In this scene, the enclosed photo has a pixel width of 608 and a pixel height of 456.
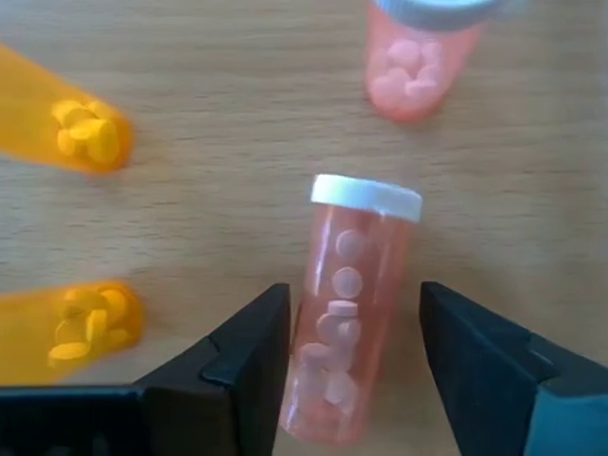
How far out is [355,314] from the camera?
0.316 ft

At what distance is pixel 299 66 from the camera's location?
118mm

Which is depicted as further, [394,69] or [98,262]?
[98,262]

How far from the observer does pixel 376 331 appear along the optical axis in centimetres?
9.9

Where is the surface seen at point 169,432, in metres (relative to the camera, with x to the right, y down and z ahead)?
(-0.012, 0.019, 0.038)

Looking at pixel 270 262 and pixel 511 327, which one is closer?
pixel 511 327

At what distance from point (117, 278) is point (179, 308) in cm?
2.1

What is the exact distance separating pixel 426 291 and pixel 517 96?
0.199 ft

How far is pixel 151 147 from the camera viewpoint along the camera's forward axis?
0.122 metres

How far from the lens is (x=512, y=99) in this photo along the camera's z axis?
0.364ft

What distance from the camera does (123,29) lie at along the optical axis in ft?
0.410

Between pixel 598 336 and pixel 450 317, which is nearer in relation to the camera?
pixel 450 317

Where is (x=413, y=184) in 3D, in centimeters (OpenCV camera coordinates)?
(3.1, -1.2, 11.3)

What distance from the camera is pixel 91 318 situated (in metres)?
0.106

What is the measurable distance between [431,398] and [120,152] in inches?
4.46

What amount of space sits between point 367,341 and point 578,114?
0.278ft

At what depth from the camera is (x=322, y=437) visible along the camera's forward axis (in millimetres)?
97
